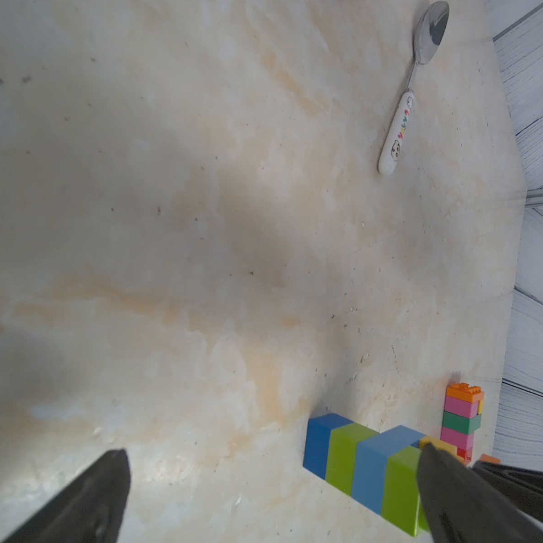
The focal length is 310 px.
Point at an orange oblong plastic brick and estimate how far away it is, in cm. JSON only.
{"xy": [464, 392], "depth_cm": 40.3}
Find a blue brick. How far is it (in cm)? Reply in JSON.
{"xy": [376, 449], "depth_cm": 18.3}
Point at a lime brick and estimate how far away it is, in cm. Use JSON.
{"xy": [345, 437], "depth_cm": 19.5}
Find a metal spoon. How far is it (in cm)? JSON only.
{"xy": [430, 28], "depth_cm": 28.1}
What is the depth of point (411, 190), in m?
0.299
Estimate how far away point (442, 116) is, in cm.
34.2
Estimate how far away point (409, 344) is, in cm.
31.8
